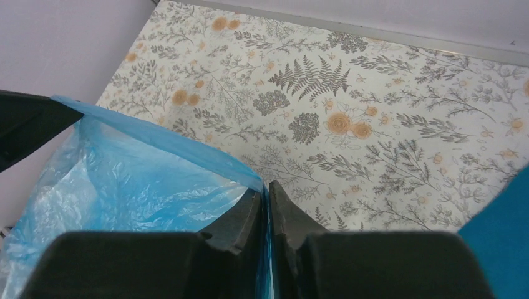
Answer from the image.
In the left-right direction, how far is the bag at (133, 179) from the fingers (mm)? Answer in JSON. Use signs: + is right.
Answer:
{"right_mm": -113}
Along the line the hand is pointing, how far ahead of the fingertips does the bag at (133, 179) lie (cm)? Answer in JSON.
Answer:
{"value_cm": 4.7}
